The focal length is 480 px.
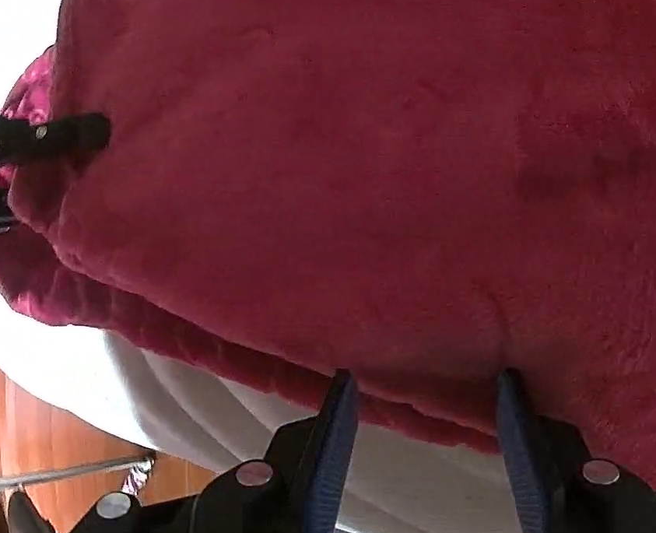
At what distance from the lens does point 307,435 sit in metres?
0.097

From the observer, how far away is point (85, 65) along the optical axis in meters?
0.189

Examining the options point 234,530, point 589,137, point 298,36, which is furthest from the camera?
point 298,36

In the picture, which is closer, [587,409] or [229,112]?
[587,409]

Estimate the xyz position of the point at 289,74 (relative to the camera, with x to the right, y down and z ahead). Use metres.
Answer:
(-0.014, -0.059, 0.143)

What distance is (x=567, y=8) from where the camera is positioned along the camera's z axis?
4.25 inches

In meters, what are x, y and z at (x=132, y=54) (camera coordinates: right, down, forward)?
(-0.086, -0.086, 0.177)

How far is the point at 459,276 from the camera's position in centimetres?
11.9

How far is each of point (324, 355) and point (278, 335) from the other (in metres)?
0.015

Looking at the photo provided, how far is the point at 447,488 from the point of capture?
15.9cm

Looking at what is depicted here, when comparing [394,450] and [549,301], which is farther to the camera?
[394,450]

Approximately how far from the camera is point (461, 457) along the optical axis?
0.152 m

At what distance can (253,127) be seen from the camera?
14.6cm

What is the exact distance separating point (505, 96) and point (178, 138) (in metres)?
0.108

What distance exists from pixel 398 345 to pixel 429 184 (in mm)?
43

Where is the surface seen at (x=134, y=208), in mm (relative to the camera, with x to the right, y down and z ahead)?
(-70, -20, 162)

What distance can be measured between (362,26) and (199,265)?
9.0 cm

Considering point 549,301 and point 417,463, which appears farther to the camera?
point 417,463

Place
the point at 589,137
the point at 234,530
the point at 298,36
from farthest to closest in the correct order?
the point at 298,36
the point at 589,137
the point at 234,530

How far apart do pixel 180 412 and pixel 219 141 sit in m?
0.149

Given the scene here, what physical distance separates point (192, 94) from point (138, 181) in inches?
1.41

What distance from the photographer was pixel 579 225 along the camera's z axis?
0.350 feet

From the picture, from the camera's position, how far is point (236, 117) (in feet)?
0.489
